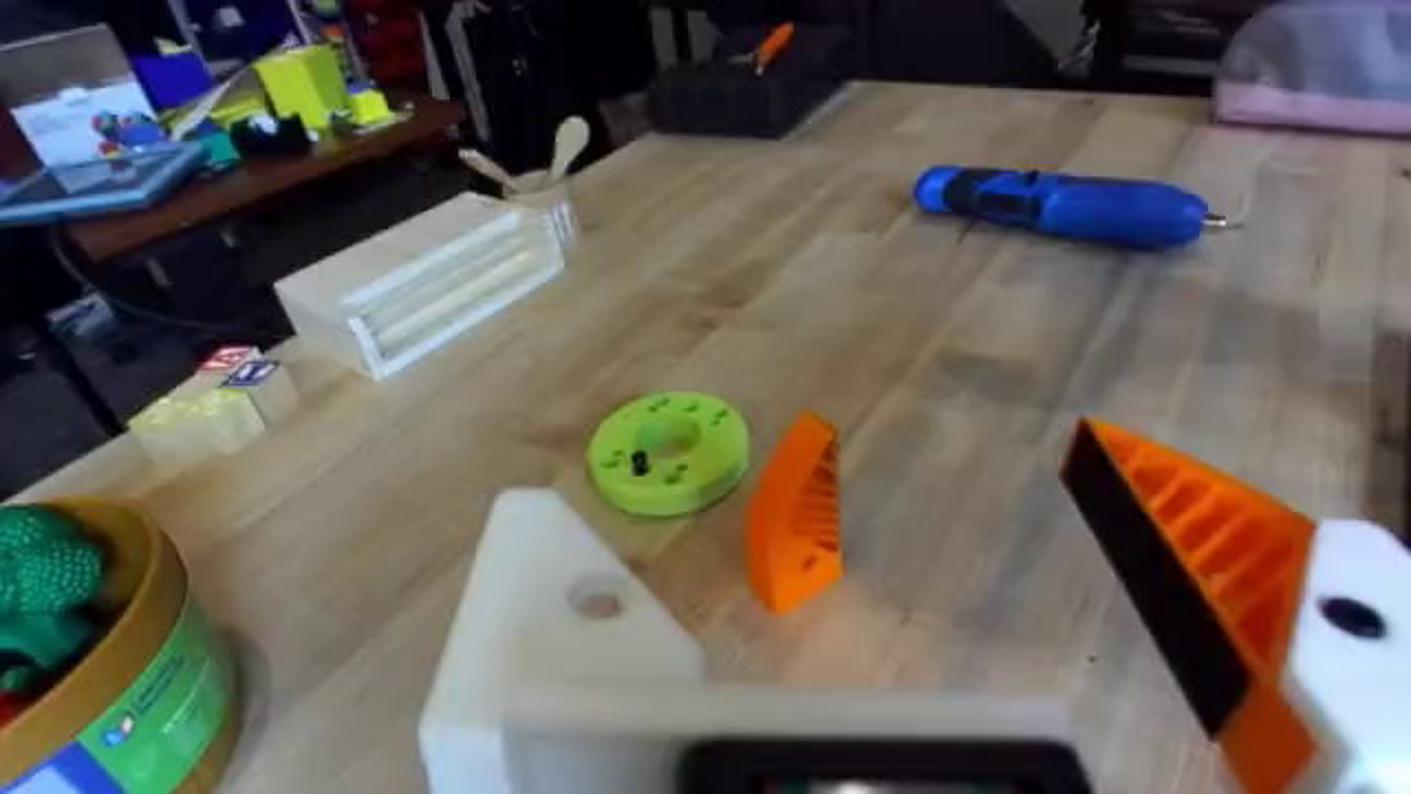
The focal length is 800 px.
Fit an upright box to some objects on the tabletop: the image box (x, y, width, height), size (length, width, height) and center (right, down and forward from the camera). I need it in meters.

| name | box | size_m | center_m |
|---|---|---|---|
| orange plastic part | [747, 412, 95, 201] | [0.044, 0.020, 0.085] | [0.038, 0.058, 0.352] |

